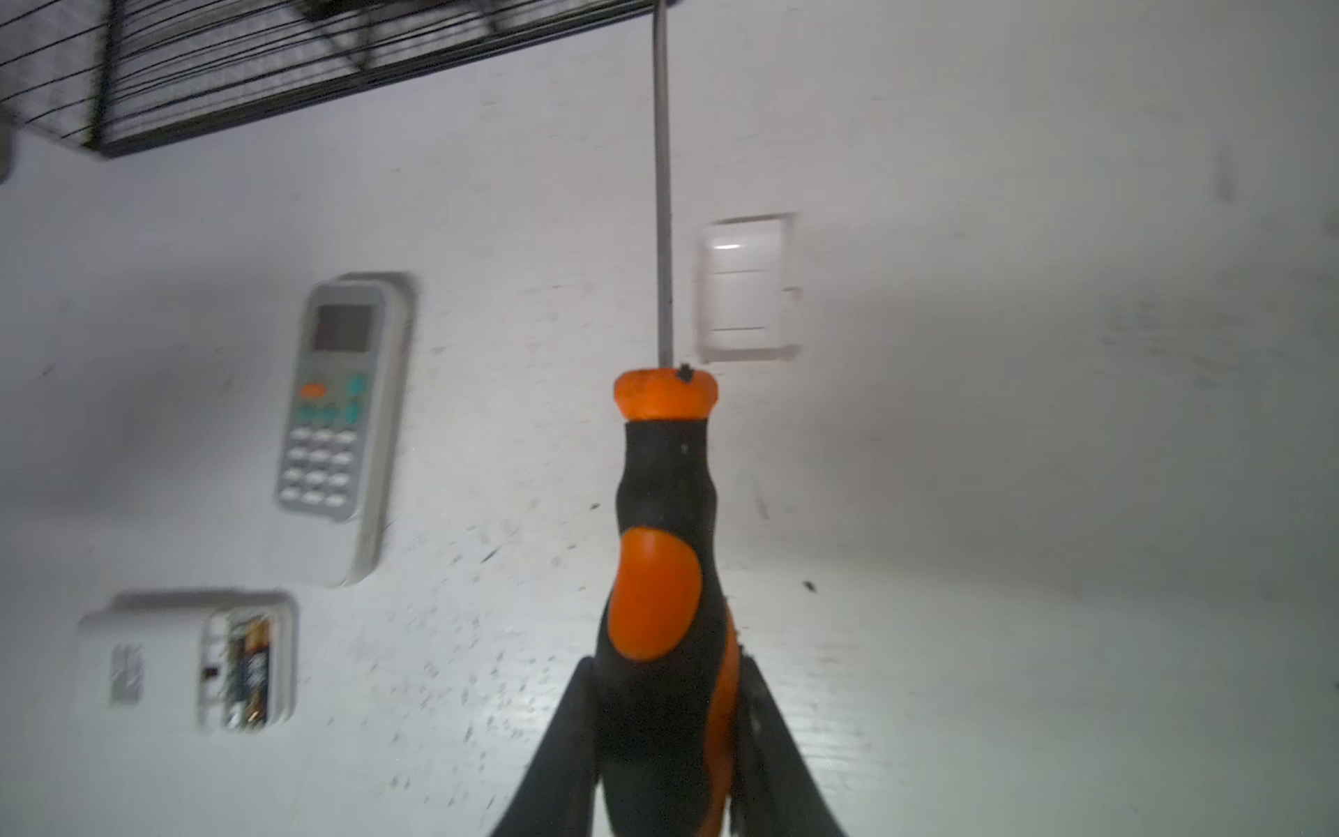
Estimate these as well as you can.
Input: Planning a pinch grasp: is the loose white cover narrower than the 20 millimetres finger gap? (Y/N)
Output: N.
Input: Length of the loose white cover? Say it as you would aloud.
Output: Fifty-three millimetres.
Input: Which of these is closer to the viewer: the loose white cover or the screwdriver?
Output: The screwdriver.
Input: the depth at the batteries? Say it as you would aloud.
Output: Two hundred nineteen millimetres.
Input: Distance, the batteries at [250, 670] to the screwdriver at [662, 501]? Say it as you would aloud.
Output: Two hundred sixty millimetres.
